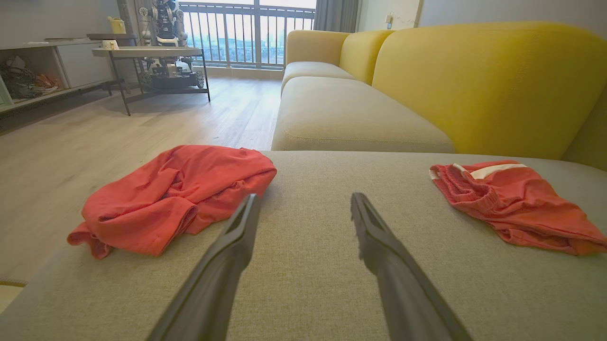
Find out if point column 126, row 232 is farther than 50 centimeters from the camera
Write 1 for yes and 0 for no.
0
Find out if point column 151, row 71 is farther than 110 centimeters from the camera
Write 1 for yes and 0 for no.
1
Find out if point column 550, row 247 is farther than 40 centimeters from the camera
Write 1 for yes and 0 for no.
0
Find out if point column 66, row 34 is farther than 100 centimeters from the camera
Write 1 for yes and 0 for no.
1
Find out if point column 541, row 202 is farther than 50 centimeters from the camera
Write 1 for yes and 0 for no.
0
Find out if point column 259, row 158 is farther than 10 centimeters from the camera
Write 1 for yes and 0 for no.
1
